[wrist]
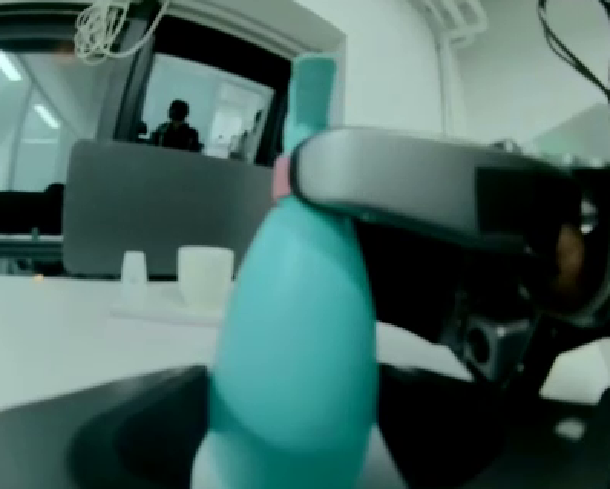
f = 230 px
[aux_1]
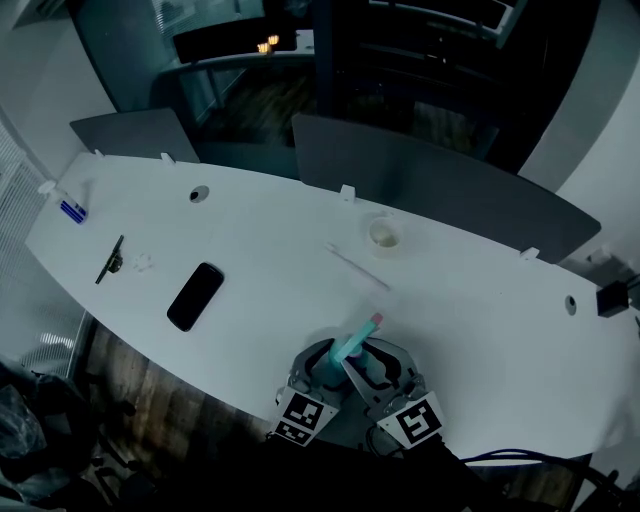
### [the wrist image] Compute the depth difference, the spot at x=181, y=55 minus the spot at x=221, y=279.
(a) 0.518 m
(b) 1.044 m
(a) 0.518 m

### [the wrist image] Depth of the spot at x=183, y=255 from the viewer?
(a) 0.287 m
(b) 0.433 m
(a) 0.287 m

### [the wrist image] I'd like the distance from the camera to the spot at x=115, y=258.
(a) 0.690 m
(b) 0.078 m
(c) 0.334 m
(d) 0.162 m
(c) 0.334 m

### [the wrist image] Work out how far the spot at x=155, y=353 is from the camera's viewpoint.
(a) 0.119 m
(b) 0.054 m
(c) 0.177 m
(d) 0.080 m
(c) 0.177 m

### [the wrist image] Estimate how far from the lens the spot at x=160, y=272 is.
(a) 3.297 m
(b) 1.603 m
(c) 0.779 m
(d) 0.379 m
(d) 0.379 m

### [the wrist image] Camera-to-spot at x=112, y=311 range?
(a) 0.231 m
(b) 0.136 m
(a) 0.231 m

